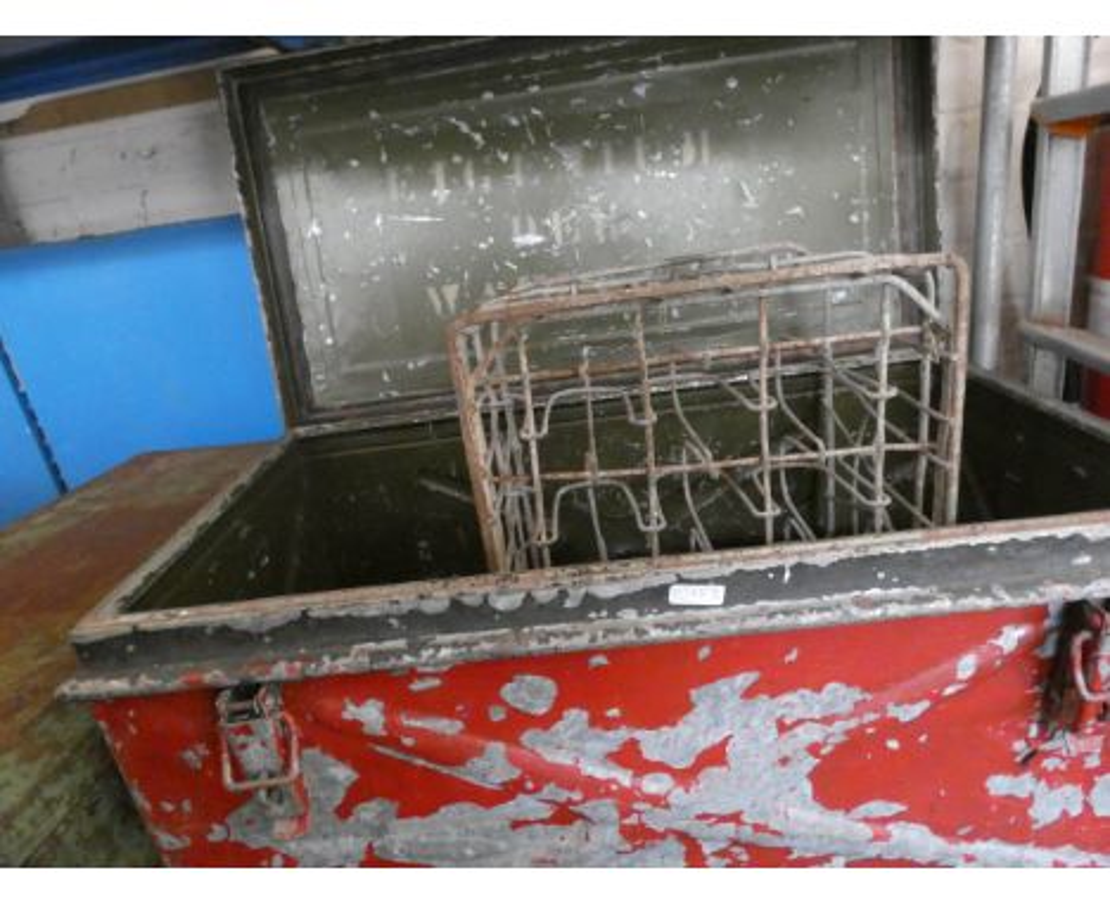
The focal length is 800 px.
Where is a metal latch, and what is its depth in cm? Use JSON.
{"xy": [264, 755], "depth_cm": 42.0}
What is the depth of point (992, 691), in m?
0.43
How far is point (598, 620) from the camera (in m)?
0.41
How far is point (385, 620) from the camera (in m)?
0.41
